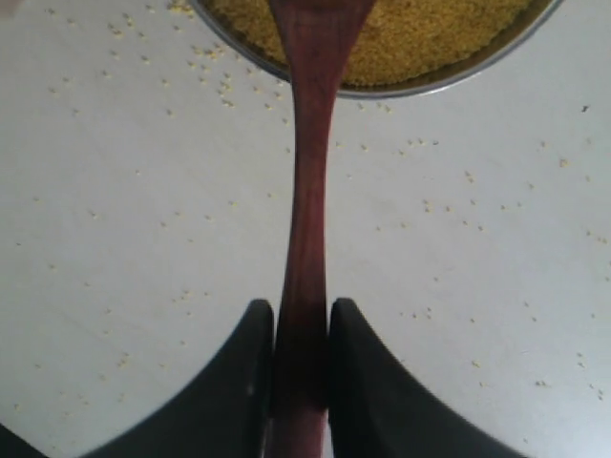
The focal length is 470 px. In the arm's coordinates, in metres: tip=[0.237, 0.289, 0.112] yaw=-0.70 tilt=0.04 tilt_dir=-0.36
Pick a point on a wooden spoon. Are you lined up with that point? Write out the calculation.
Wooden spoon: pixel (319, 31)
Spot straight below the gripper: (301, 333)
Gap right in the image ≈ 0.003 m
Gap up in the image ≈ 0.072 m
Image right, in the arm's axes = (cos(yaw), sin(yaw)) = (cos(-0.70), sin(-0.70)) = (0.765, -0.644)
Image up, in the arm's axes = (-sin(yaw), cos(yaw)) = (0.644, 0.765)
Move = gap right × image right + gap up × image up = 0.003 × (0.765, -0.644) + 0.072 × (0.644, 0.765) = (0.049, 0.053) m
Goal = tip + move = (0.237, 0.289) + (0.049, 0.053) = (0.286, 0.342) m
Distance to move = √(0.049² + 0.053²) = 0.072 m
Lined up (within 0.02 m)? 0.072 ≥ 0.02, so no
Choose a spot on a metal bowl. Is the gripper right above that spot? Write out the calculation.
Metal bowl: pixel (537, 13)
Spot straight below the gripper: (301, 333)
Gap right in the image ≈ 0.074 m
Gap up in the image ≈ 0.080 m
Image right, in the arm's axes = (cos(yaw), sin(yaw)) = (cos(-0.70), sin(-0.70)) = (0.765, -0.644)
Image up, in the arm's axes = (-sin(yaw), cos(yaw)) = (0.644, 0.765)
Move = gap right × image right + gap up × image up = 0.074 × (0.765, -0.644) + 0.080 × (0.644, 0.765) = (0.108, 0.014) m
Goal = tip + move = (0.237, 0.289) + (0.108, 0.014) = (0.345, 0.303) m
Distance to move = √(0.108² + 0.014²) = 0.109 m
Lined up (within 0.02 m)? 0.109 ≥ 0.02, so no
